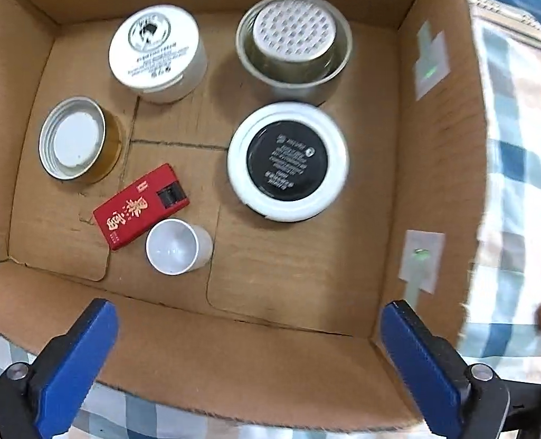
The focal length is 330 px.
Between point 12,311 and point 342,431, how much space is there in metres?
0.188

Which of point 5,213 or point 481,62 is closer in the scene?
point 481,62

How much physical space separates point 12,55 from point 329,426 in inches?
13.66

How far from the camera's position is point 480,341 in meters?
0.211

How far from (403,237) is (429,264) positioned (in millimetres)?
43

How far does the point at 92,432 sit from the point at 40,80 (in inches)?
13.69

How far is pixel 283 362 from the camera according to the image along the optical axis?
6.56 inches

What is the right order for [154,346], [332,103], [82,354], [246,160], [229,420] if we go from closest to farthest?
[82,354], [229,420], [154,346], [246,160], [332,103]

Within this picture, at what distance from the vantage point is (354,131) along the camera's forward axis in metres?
0.220

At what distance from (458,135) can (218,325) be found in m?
0.181

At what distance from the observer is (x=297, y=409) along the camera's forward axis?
4.74 inches

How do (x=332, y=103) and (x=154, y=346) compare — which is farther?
(x=332, y=103)

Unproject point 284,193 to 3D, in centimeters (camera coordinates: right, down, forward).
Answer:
(0.8, -1.5, 19.4)

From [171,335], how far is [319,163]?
0.134 meters

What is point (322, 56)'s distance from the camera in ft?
0.541

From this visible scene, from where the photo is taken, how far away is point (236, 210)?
22.4 cm

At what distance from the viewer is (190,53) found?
0.628 ft

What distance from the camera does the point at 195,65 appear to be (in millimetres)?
203

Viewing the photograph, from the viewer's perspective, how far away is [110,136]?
0.686ft

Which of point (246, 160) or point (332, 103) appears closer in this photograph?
point (246, 160)

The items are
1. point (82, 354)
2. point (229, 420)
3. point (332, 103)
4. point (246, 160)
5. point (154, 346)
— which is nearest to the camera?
point (82, 354)

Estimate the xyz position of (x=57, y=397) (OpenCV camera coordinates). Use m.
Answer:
(-0.051, 0.045, 0.059)

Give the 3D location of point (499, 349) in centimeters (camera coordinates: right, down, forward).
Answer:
(19.5, 11.0, 21.0)
